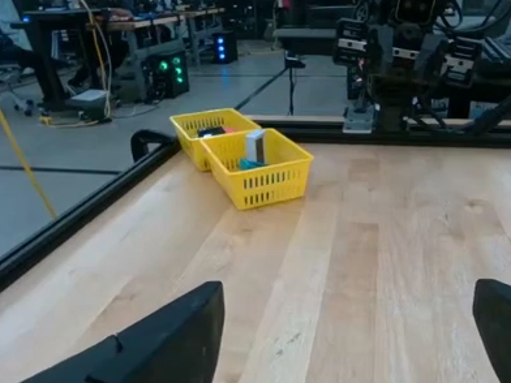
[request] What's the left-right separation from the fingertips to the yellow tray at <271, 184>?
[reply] Left 5.7 centimetres
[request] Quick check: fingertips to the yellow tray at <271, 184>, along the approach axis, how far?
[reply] 40.9 centimetres
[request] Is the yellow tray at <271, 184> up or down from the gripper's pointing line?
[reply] Down
